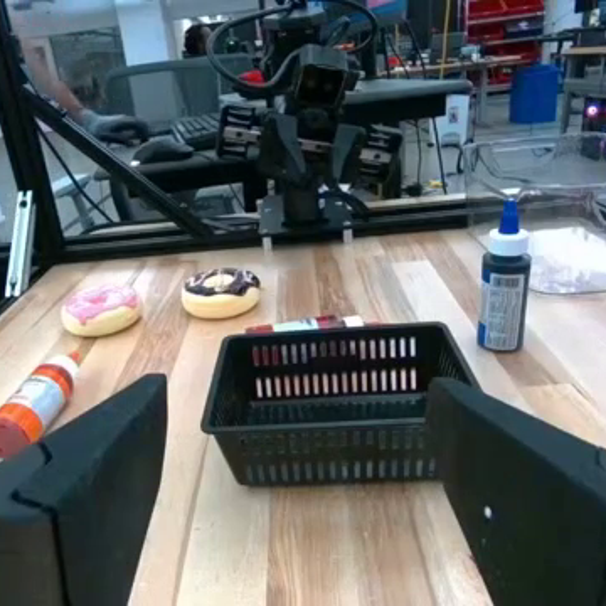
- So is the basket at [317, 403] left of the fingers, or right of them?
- Right.
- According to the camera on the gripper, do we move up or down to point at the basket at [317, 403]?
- Down.
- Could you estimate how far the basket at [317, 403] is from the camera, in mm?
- 394 mm.
